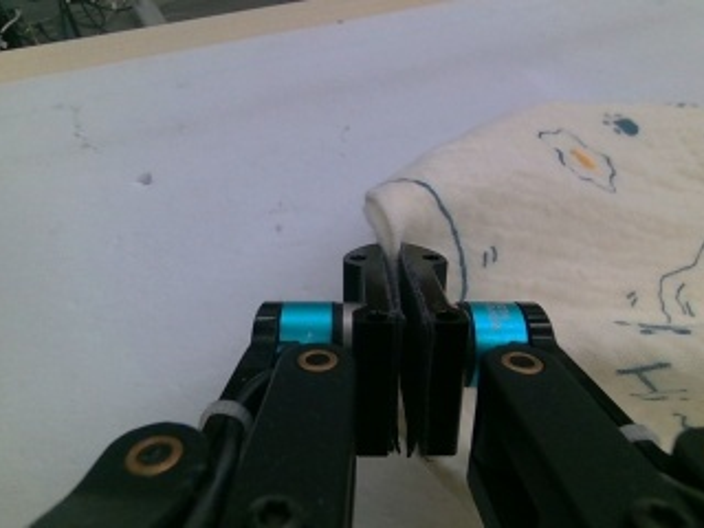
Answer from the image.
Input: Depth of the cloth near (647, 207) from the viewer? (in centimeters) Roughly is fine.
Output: 18 cm
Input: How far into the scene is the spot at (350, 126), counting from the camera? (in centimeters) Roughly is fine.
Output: 21 cm
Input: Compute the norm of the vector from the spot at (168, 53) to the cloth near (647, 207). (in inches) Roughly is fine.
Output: 9 in
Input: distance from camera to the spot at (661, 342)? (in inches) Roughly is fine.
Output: 5 in
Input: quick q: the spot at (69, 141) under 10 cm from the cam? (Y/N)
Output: N
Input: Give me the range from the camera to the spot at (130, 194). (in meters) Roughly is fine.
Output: 0.18 m
